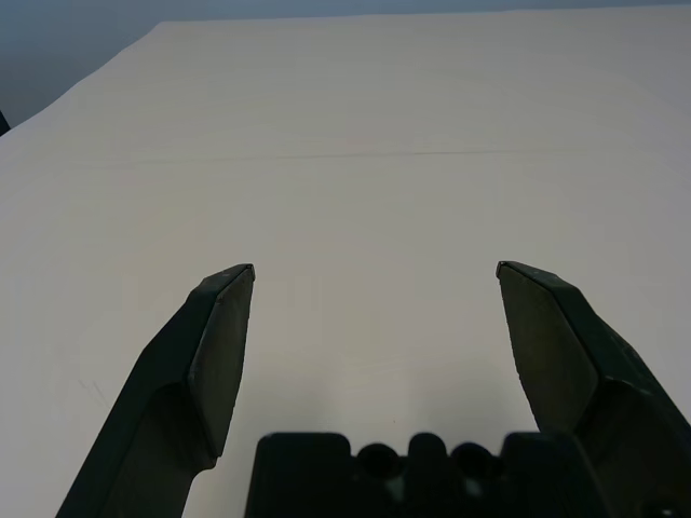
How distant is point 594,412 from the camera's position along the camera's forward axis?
0.078 m

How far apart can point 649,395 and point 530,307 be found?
1.42 inches

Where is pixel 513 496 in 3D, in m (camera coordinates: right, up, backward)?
(0.021, -0.030, -0.054)

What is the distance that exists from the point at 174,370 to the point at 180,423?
1.1 cm

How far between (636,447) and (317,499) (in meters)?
0.055

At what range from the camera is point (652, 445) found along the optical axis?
6.7 cm

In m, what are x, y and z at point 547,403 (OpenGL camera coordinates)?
(0.044, -0.031, -0.092)

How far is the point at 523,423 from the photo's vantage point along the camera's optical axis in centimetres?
16.6

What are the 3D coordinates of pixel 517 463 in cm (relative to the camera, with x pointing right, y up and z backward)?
(2.3, -2.8, -5.8)

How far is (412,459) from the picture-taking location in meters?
0.058

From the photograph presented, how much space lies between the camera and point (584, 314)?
0.290 feet

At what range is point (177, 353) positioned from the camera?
0.081m

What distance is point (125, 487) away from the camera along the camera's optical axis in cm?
6.3

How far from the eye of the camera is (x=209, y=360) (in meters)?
0.087

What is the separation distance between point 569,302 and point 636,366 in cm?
2.0

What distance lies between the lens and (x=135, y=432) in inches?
2.64
